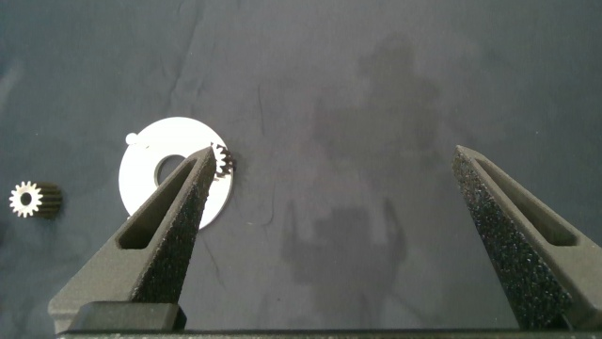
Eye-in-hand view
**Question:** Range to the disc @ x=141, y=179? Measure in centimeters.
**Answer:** Roughly 36.3 cm.

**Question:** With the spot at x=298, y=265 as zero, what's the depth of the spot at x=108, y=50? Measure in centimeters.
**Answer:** Around 5.8 cm deeper.

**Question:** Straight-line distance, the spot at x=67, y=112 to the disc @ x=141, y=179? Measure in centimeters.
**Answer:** I get 14.3 cm.

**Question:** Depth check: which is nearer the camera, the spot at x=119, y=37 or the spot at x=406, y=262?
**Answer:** The spot at x=406, y=262 is closer.

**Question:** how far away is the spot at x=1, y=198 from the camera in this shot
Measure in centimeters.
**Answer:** The camera is 38.9 cm from the spot at x=1, y=198.

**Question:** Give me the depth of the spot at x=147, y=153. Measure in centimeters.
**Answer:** It's roughly 36.5 cm from the lens.

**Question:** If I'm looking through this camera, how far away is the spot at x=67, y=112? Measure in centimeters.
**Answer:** It's roughly 39.1 cm from the lens.

